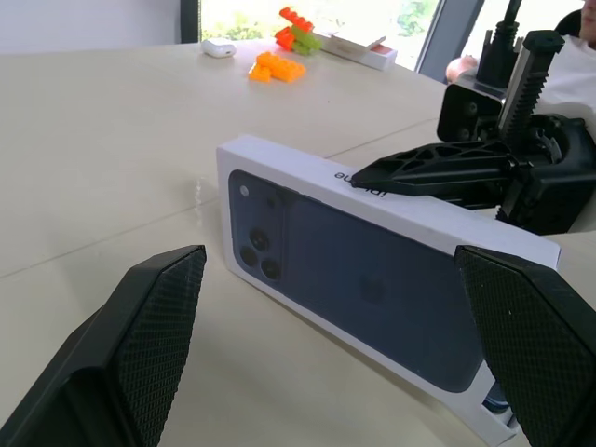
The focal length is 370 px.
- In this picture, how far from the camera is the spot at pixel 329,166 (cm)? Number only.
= 17.6
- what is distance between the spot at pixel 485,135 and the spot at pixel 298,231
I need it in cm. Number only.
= 10.8
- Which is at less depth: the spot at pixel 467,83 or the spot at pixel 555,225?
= spot at pixel 555,225
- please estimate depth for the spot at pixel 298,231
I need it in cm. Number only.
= 18.4
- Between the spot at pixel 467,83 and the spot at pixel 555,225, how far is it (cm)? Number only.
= 9.2
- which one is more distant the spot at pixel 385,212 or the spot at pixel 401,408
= spot at pixel 401,408
